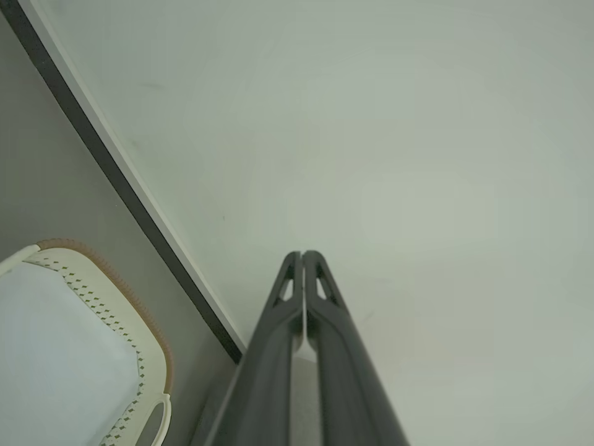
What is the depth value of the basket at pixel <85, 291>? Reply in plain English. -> The basket at pixel <85, 291> sits 41.5 centimetres from the camera.
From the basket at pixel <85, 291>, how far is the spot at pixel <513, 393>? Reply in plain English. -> A string stretched from the basket at pixel <85, 291> to the spot at pixel <513, 393> would measure 111.0 centimetres.
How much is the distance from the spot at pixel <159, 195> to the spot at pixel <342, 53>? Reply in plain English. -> From the spot at pixel <159, 195> to the spot at pixel <342, 53> it is 45.2 centimetres.
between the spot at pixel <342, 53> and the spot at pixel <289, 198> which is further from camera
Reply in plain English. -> Checking the spot at pixel <342, 53> against the spot at pixel <289, 198>, the farther from the camera turns out to be the spot at pixel <289, 198>.
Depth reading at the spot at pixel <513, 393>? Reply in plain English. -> The spot at pixel <513, 393> is at a depth of 84.6 centimetres.
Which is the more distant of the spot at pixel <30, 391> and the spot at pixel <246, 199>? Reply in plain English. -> Between the spot at pixel <30, 391> and the spot at pixel <246, 199>, the one lying at greater depth is the spot at pixel <246, 199>.
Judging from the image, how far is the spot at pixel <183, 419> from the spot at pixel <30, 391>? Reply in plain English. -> Between the spot at pixel <183, 419> and the spot at pixel <30, 391>, the distance is 40.7 centimetres.
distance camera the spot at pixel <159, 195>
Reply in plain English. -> The depth of the spot at pixel <159, 195> is 64.6 centimetres.
